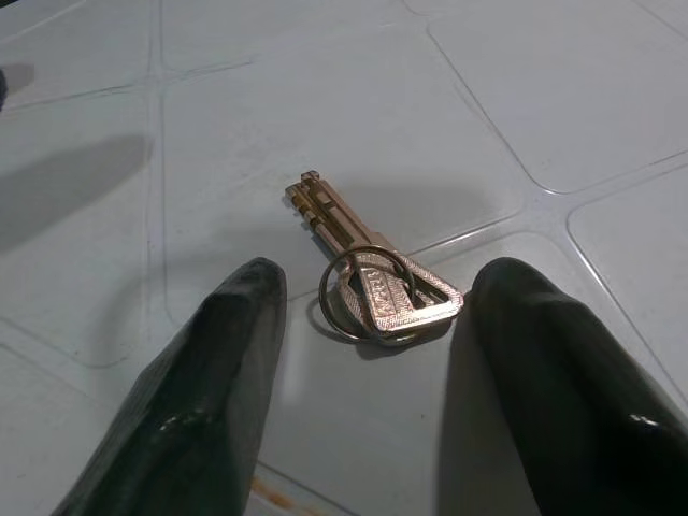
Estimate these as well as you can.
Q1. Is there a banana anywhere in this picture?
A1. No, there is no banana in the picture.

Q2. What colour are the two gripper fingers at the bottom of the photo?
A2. Black or very dark

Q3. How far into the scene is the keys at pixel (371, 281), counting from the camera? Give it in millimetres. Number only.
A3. 105

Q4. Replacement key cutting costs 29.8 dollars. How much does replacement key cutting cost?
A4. 29.8 dollars

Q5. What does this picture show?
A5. Metal keys on a ring lie on a smooth surface with grooved lines, between the two fingers of a gripper.

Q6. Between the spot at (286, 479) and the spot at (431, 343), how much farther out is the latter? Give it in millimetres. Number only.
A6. 24

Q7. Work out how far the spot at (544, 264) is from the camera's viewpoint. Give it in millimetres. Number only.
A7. 112

